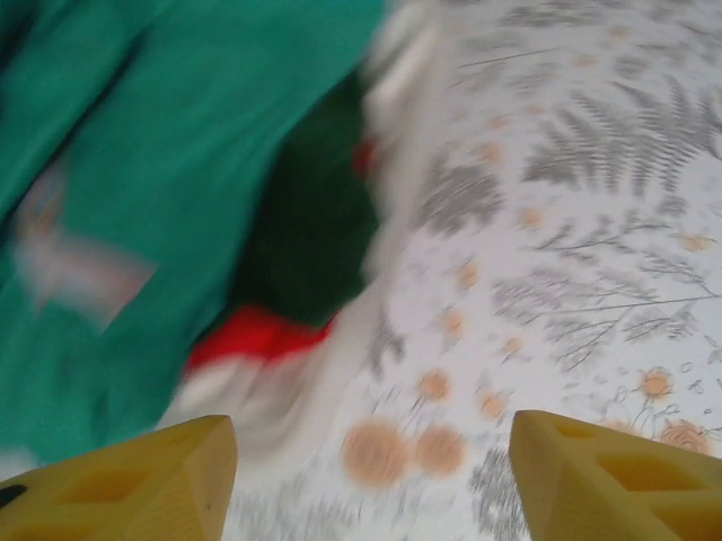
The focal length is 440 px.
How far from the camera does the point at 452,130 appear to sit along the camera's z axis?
1.100ft

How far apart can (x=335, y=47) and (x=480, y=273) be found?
0.576 ft

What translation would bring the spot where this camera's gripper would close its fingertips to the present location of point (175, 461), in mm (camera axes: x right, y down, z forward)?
(-32, -4, -23)

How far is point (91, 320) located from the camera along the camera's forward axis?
171 millimetres

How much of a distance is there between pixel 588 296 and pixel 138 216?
271mm

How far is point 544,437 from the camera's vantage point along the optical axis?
7.7 centimetres

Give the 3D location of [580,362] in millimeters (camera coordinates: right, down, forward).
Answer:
(139, 59, 282)

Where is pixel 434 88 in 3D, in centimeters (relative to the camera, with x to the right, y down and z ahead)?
(5.6, -14.5, 34.7)

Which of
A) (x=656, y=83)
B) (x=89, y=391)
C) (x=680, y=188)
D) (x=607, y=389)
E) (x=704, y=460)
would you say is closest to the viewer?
(x=704, y=460)

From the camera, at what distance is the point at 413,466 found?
0.892 ft

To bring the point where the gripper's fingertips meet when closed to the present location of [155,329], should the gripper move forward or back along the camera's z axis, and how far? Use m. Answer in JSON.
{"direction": "forward", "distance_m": 0.078}

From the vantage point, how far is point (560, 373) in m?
0.280

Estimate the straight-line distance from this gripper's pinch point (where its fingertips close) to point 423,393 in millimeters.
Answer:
198

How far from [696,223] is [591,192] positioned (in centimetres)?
7.2

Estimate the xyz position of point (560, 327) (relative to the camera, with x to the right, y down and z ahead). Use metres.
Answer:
(0.129, 0.037, 0.289)

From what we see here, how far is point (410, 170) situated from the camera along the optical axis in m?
0.328

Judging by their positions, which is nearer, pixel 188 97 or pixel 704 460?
pixel 704 460

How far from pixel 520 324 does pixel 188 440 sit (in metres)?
0.252

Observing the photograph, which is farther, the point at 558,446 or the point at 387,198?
the point at 387,198

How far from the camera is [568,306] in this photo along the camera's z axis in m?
0.292

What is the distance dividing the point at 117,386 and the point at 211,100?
11.9 cm

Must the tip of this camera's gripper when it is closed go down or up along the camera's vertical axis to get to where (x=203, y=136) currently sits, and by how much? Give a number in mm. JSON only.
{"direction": "up", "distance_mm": 88}

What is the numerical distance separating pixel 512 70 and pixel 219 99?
26.1 cm

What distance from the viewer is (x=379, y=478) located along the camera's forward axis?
0.271 m

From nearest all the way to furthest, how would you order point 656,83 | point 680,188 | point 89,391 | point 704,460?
point 704,460, point 89,391, point 680,188, point 656,83

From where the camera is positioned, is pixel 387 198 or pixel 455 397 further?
pixel 387 198

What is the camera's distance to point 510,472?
0.266 meters
